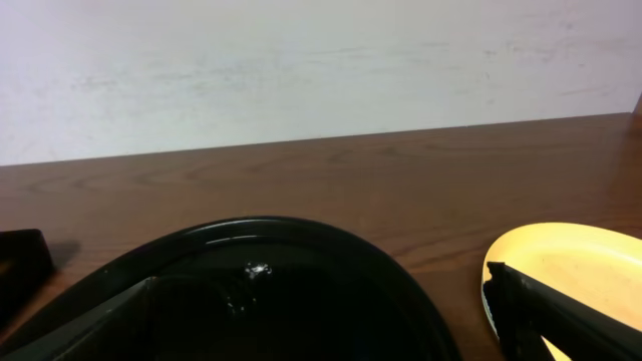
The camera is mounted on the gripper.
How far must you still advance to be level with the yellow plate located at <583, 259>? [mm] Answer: 172
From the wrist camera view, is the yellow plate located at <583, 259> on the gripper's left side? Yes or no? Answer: no
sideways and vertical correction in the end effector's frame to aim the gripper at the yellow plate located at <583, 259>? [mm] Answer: 246 to the right, 121 down
